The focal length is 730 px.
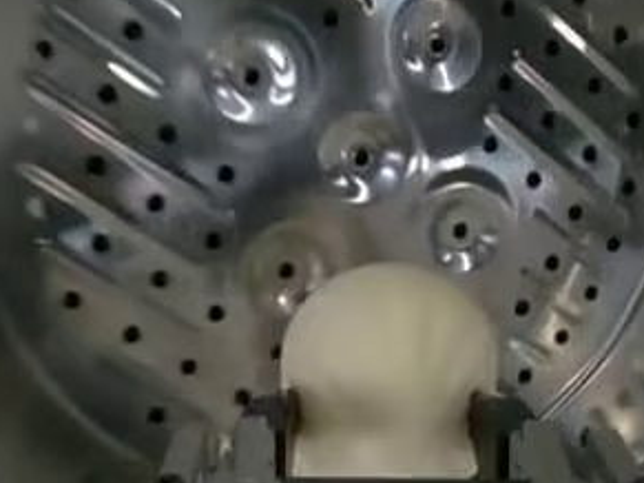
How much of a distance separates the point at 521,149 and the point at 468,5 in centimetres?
6.2

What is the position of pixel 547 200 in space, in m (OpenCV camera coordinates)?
(0.096, -0.017, 0.305)

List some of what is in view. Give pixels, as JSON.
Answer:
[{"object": "baozi", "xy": [379, 362]}]

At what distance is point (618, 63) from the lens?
29.5cm

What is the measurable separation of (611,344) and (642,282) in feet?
0.10

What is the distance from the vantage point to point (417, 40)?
28.8 cm

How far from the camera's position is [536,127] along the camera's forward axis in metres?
0.30

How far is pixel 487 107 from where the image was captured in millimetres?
297

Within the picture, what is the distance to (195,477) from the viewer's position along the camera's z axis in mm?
159

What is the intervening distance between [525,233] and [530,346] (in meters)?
0.05

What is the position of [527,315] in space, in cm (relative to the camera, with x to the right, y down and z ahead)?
(8.9, 3.2, 31.0)

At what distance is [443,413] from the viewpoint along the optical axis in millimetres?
232

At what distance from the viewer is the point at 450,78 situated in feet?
0.96

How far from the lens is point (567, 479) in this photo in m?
0.15

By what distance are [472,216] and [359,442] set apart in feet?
0.38
